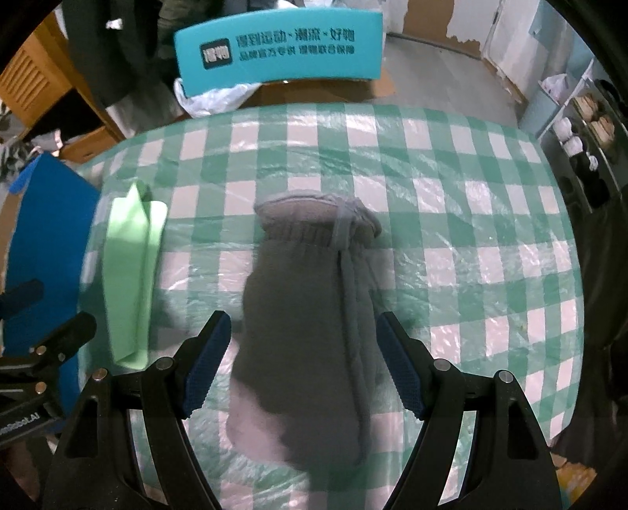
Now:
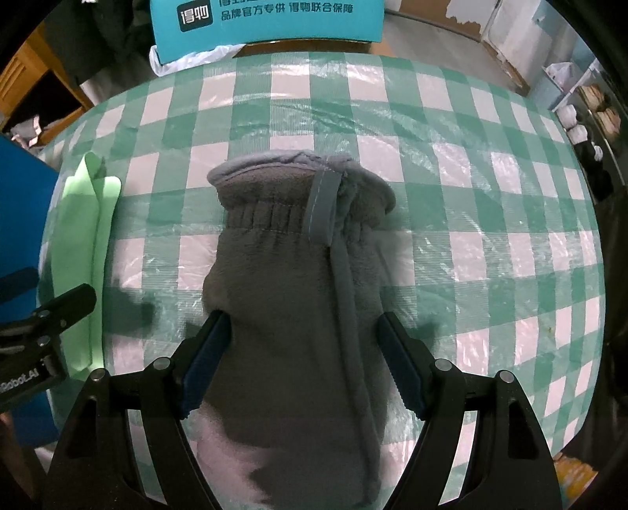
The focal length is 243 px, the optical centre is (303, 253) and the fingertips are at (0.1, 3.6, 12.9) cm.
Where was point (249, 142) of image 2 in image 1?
[271, 181]
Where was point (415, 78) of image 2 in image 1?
[401, 123]
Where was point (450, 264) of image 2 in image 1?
[424, 273]
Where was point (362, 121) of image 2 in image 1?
[357, 165]
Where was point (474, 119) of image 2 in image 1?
[451, 154]
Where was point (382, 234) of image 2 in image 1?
[371, 251]
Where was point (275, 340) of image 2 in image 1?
[298, 330]
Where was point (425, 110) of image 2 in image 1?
[408, 151]
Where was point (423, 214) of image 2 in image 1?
[403, 235]
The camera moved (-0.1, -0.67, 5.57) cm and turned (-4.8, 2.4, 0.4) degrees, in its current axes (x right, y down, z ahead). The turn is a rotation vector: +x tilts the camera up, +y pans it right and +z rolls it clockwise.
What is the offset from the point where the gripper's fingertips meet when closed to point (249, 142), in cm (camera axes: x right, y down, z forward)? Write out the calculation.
Same point in image 1: (271, 181)
Lens distortion: too large to triangulate
Depth by eye ≈ 15.2 cm
Right of the camera ≈ -3.8 cm
Down from the camera ≈ -7.7 cm
From the fingertips = (right, down, depth) − fingertips = (-3.8, -7.7, 15.2) − (0.1, 3.6, 12.9) = (-3.9, -11.3, 2.3) cm
If I closed now, would that point be between the fingertips? no
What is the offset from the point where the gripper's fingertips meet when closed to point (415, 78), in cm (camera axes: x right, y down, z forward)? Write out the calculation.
Same point in image 1: (401, 123)
Lens distortion: too large to triangulate
Depth by eye ≈ 14.7 cm
Right of the camera ≈ 9.3 cm
Down from the camera ≈ -14.7 cm
From the fingertips = (right, down, depth) − fingertips = (9.3, -14.7, 14.7) − (0.1, 3.6, 12.9) = (9.2, -18.3, 1.8) cm
If I closed now, would that point be between the fingertips? no
